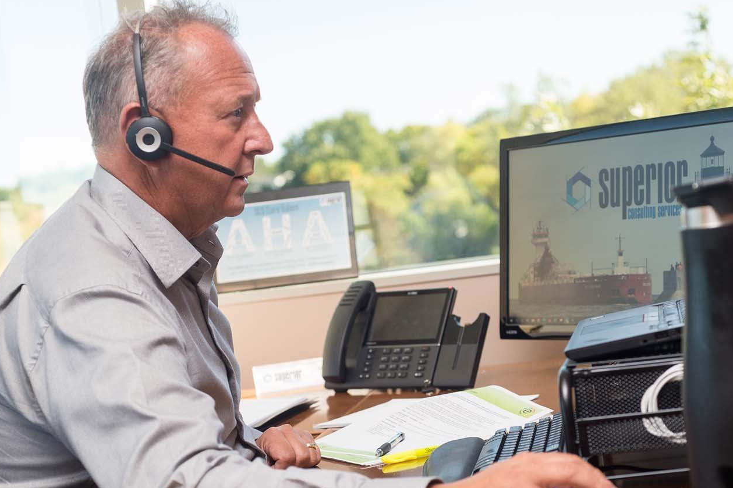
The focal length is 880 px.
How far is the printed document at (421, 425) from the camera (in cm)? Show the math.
Opposite edges: (320, 453), (531, 400)
Physical size across the line of sight ≈ 33.6 cm
Apparent size = √((531 - 320)² + (453 - 400)²) = 218 px
Distance from the camera = focal length × physical size / apparent size = 880 × 33.6 / 218 = 135.6 cm
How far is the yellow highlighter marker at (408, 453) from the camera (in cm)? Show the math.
Opposite edges: (380, 459), (434, 450)
Physical size across the line of sight ≈ 7.4 cm
Apparent size = √((434 - 380)² + (459 - 450)²) = 55 px
Distance from the camera = focal length × physical size / apparent size = 880 × 7.4 / 55 = 118.4 cm
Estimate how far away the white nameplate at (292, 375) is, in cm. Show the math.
Opposite edges: (253, 382), (322, 372)
Physical size across the line of sight ≈ 15.9 cm
Apparent size = √((322 - 253)² + (382 - 372)²) = 70 px
Distance from the camera = focal length × physical size / apparent size = 880 × 15.9 / 70 = 199.9 cm
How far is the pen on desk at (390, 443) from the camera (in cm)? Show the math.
Opposite edges: (375, 456), (404, 433)
Physical size across the line of sight ≈ 5.1 cm
Apparent size = √((404 - 375)² + (456 - 433)²) = 37 px
Distance from the camera = focal length × physical size / apparent size = 880 × 5.1 / 37 = 121.3 cm
